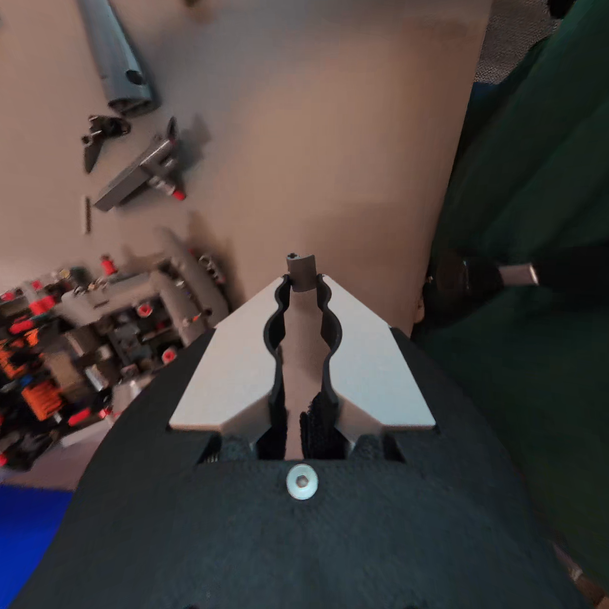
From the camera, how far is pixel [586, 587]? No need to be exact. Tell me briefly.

Close to 129 cm.

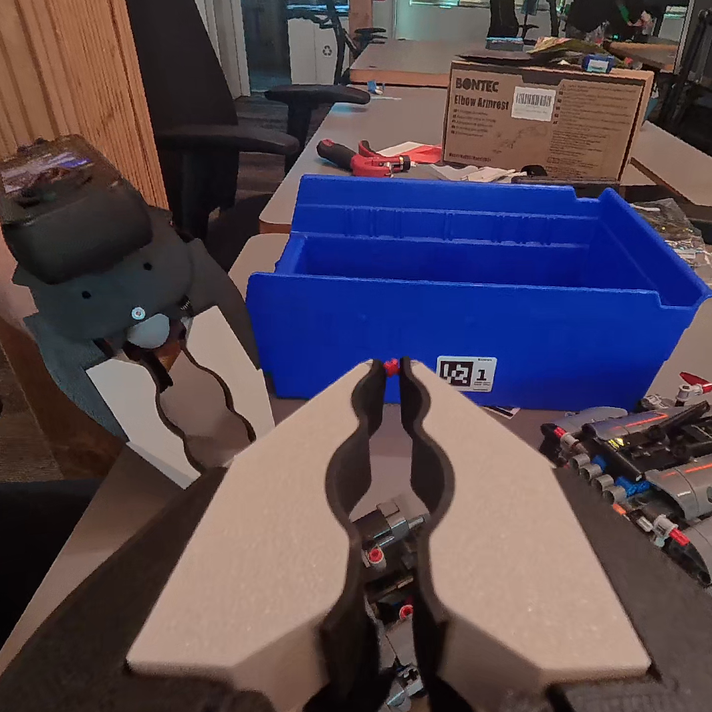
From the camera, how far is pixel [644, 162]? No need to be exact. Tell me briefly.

Close to 98 cm.

